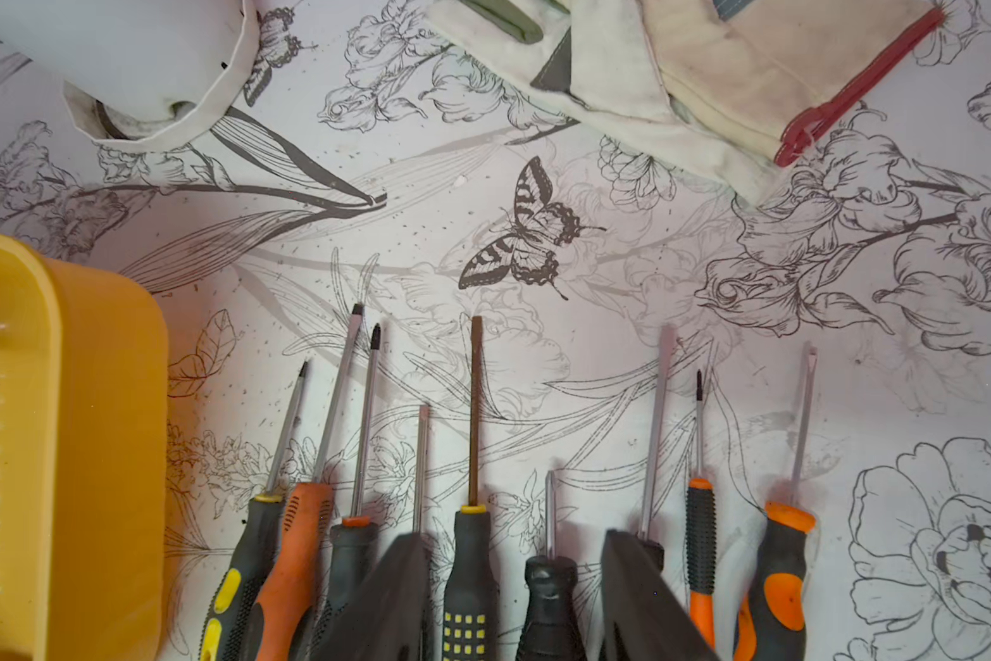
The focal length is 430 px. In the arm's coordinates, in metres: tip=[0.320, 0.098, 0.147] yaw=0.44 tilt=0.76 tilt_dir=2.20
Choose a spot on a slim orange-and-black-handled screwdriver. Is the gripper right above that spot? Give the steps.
Slim orange-and-black-handled screwdriver: at (700, 496)
Where the gripper would land: (558, 499)
Error right in the picture ≈ 0.069 m
Error up in the picture ≈ 0.003 m
Picture right, in the arm's axes = (cos(yaw), sin(yaw)) = (cos(0.44), sin(0.44)) = (0.905, 0.426)
Picture up, in the arm's axes = (-sin(yaw), cos(yaw)) = (-0.426, 0.905)
Move = error right × picture right + error up × picture up = 0.069 × (0.905, 0.426) + 0.003 × (-0.426, 0.905) = (0.061, 0.032) m
New position = tip + move = (0.320, 0.098) + (0.061, 0.032) = (0.381, 0.130) m
Distance to move = √(0.061² + 0.032²) = 0.069 m
Lined up (within 0.02 m)? 0.069 ≥ 0.02, so no
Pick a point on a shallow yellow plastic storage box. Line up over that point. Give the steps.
Shallow yellow plastic storage box: at (25, 485)
Where the gripper would land: (558, 499)
Error right in the picture ≈ -0.330 m
Error up in the picture ≈ 0.001 m
Picture right, in the arm's axes = (cos(yaw), sin(yaw)) = (cos(0.44), sin(0.44)) = (0.905, 0.426)
Picture up, in the arm's axes = (-sin(yaw), cos(yaw)) = (-0.426, 0.905)
Move = error right × picture right + error up × picture up = -0.330 × (0.905, 0.426) + 0.001 × (-0.426, 0.905) = (-0.299, -0.140) m
New position = tip + move = (0.320, 0.098) + (-0.299, -0.140) = (0.021, -0.042) m
Distance to move = √((-0.299)² + (-0.140)²) = 0.330 m
Already lined up (within 0.02 m)? 0.330 ≥ 0.02, so no
